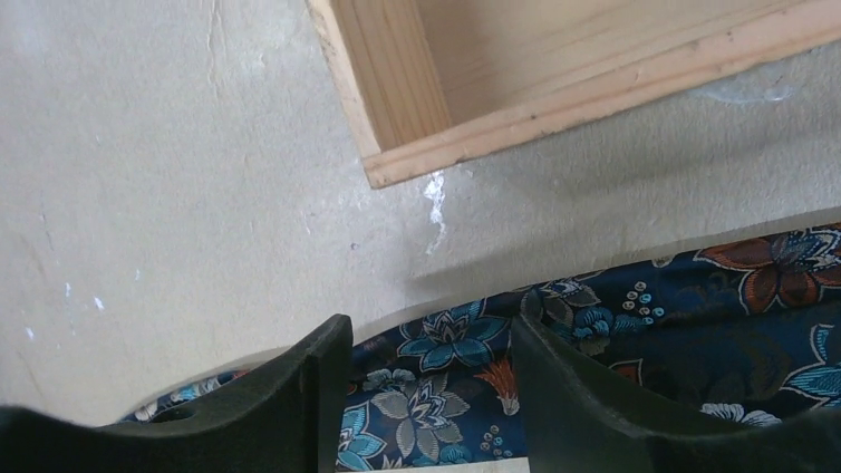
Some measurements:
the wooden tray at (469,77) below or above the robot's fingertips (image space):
Above
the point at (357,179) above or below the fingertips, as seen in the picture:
Above
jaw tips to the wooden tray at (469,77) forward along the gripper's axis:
4.4 cm
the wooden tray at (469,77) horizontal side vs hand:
Right
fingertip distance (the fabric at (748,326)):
8.5 cm
